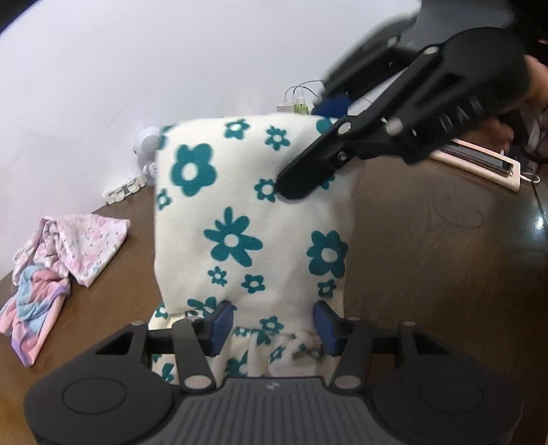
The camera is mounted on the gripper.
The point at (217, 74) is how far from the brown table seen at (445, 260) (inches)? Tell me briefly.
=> Estimated: 26.1 in.
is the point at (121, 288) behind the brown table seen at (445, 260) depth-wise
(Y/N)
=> Y
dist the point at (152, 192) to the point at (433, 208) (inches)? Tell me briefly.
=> That's roughly 20.6 in.
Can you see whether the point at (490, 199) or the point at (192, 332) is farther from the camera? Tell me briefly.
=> The point at (490, 199), I'd say.
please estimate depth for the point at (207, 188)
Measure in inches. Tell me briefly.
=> The depth is 5.5 in.
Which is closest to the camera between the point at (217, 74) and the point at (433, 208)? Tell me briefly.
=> The point at (433, 208), it seems.
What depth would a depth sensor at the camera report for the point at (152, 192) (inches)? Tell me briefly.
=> Around 19.5 in.
